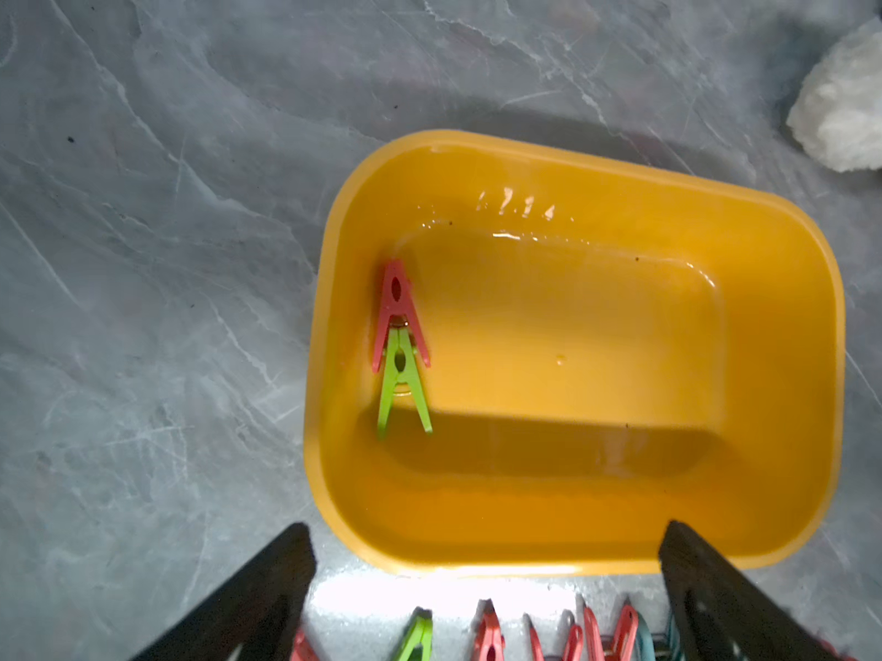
Query: what sideways move puts the gripper in line with the green clothespin seen at (399, 347)?
1) right 2.0 inches
2) left 2.0 inches
Result: 2)
Query: What move in the gripper's own frame would carry the fingertips to the red plastic clothespin seen at (488, 639)?
1) left 0.1 inches / up 5.6 inches / forward 1.8 inches
2) left 0.1 inches / down 5.6 inches / forward 1.8 inches
Result: 2)
Query: Range to the green clothespin seen at (399, 347)?
1) 7.8 inches
2) 4.5 inches
Result: 1)
